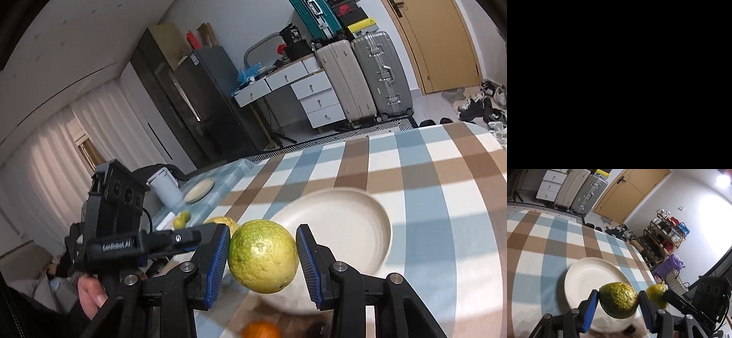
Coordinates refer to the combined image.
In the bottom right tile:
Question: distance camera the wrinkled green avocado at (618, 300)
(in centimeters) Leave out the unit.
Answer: 9.8

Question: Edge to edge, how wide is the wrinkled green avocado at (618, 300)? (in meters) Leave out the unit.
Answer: 0.045

